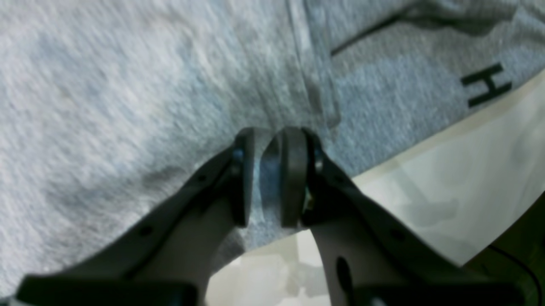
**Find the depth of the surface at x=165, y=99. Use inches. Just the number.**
4.4

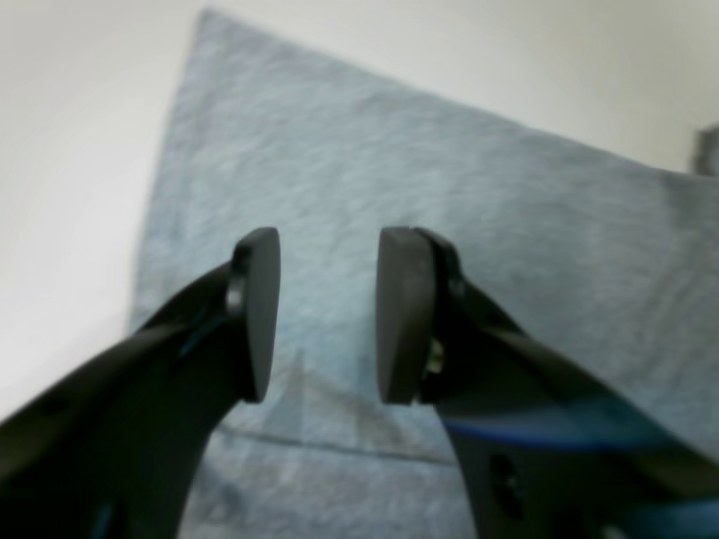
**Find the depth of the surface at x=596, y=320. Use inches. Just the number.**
11.2

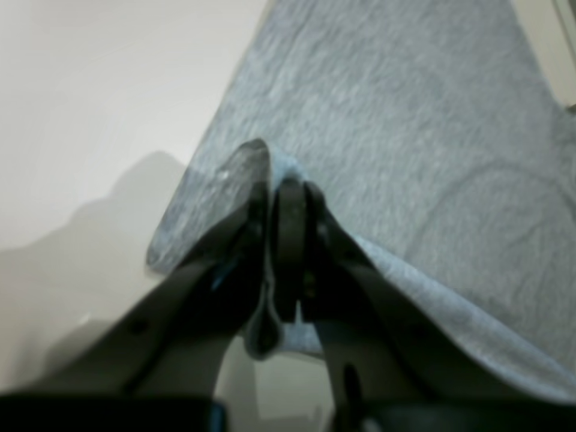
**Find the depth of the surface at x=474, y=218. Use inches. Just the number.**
11.4

